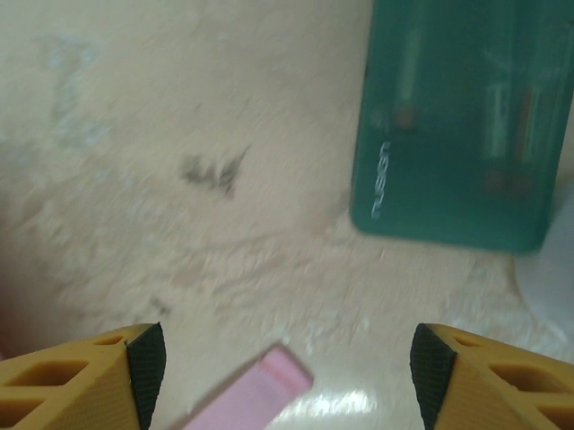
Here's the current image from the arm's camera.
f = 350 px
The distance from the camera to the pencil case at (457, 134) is 123 mm.
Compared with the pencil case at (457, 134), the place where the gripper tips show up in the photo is lower.
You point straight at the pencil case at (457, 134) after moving 58 mm to the right and 44 mm up.
